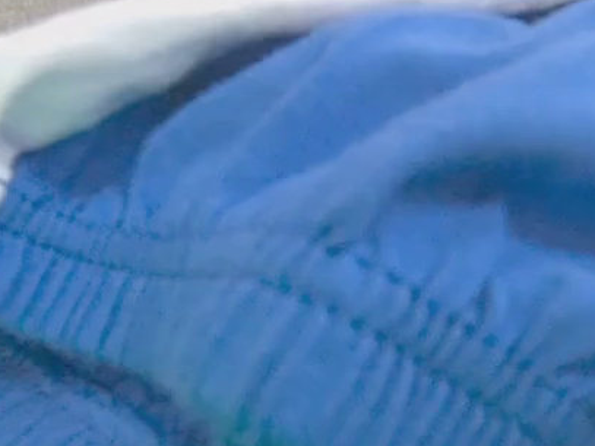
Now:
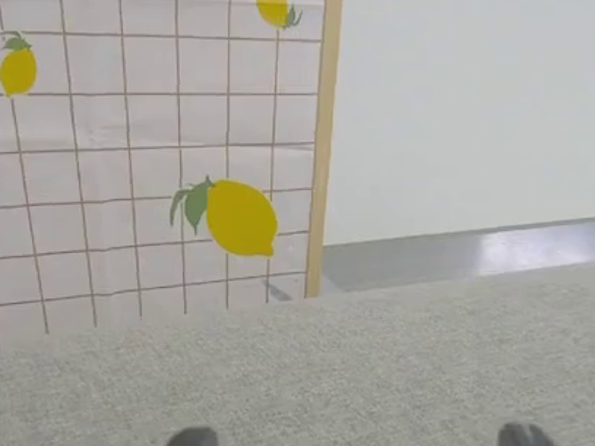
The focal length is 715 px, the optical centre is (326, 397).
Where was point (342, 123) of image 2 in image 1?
out of view
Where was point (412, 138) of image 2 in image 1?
out of view
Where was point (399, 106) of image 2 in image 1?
out of view
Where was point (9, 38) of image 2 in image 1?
out of view
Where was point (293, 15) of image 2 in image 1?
out of view
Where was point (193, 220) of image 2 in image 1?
out of view
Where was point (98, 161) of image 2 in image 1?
out of view
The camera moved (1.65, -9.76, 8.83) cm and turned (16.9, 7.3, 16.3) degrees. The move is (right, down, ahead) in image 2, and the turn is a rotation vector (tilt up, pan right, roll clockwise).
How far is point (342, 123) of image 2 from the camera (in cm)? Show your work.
In image 1: out of view, so can't triangulate
Depth by eye ≈ 95.5 cm
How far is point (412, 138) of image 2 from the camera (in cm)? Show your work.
In image 1: out of view, so can't triangulate
Depth by eye ≈ 101.6 cm
